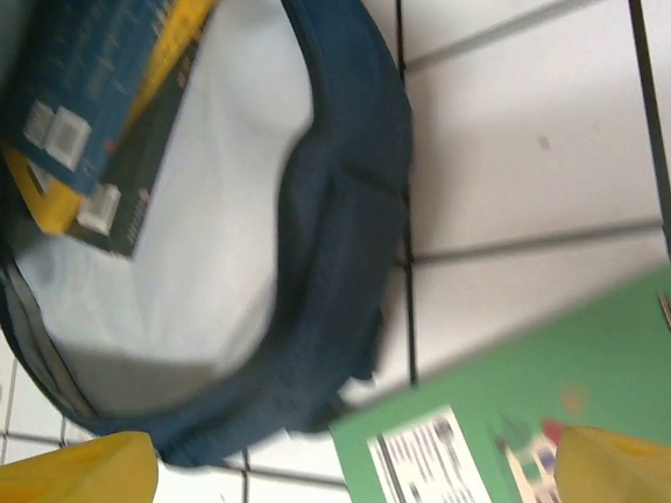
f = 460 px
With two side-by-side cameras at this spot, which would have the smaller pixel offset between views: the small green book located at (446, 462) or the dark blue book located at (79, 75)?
the dark blue book
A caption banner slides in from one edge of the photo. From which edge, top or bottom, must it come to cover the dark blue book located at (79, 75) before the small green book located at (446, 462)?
top
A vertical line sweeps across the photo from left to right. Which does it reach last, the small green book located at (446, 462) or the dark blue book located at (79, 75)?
the small green book
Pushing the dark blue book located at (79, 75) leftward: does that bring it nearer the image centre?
no
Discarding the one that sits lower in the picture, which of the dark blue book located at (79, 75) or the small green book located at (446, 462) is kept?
the dark blue book
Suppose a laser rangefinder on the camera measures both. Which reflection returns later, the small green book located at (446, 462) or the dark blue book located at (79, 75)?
the dark blue book
